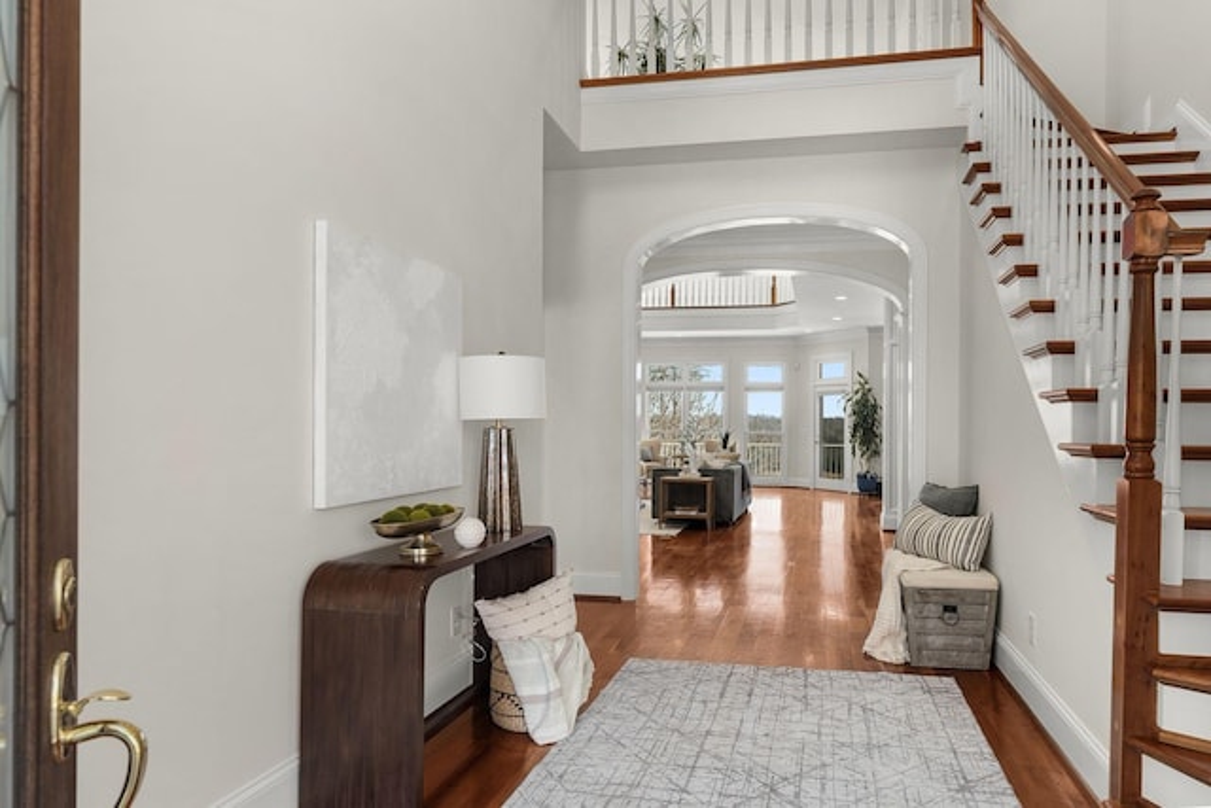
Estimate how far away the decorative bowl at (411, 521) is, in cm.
297.1
